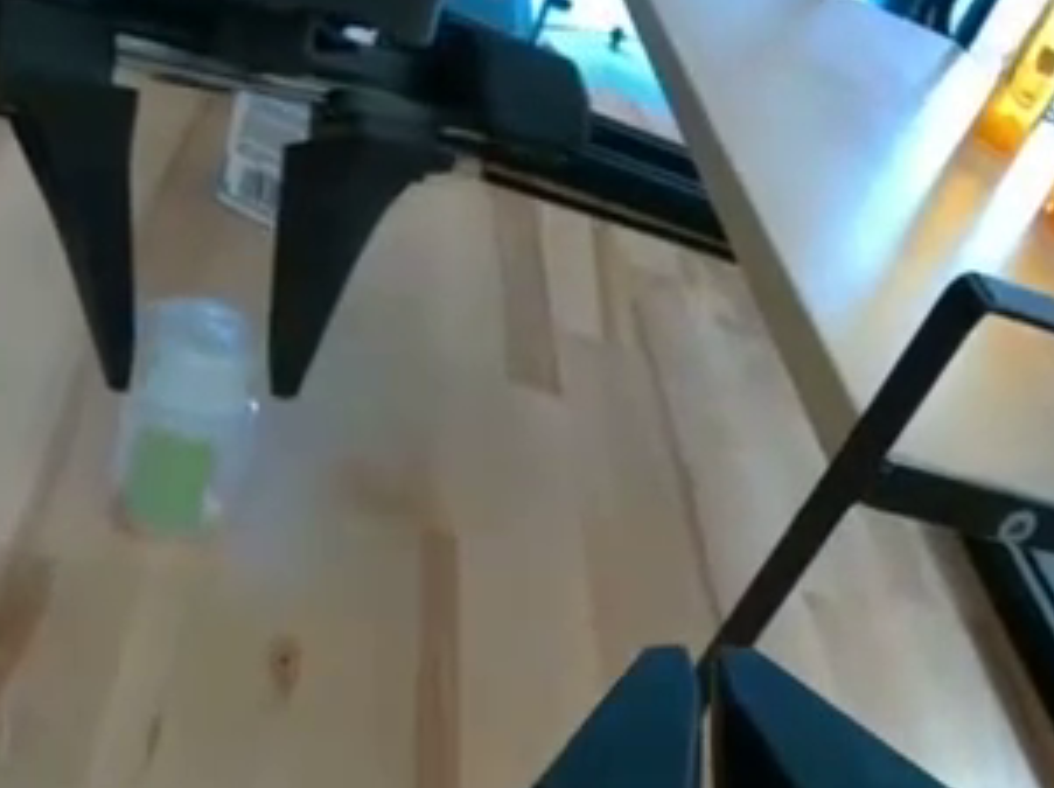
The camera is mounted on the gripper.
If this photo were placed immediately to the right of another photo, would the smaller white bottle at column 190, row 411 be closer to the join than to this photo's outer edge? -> yes
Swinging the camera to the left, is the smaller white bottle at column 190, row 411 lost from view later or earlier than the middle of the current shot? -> later
